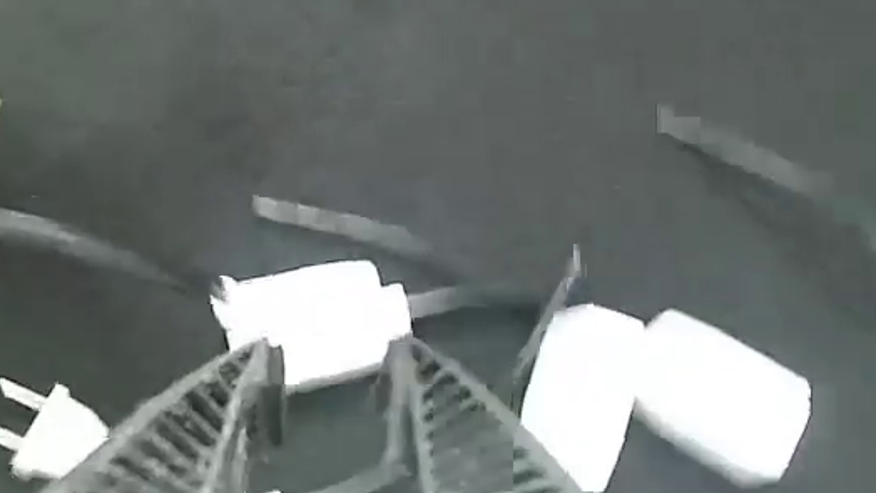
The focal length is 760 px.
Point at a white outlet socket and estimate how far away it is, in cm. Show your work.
Location: (313, 321)
Edge pixels: (305, 267), (320, 383)
Size in pixels = √((320 - 305)² + (383 - 267)²) = 117 px
Physical size ≈ 3.7 cm
Depth = focal length × physical size / size in pixels = 760 × 3.7 / 117 = 24.0 cm
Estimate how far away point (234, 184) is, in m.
0.256
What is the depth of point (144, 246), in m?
0.246
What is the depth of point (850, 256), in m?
0.272
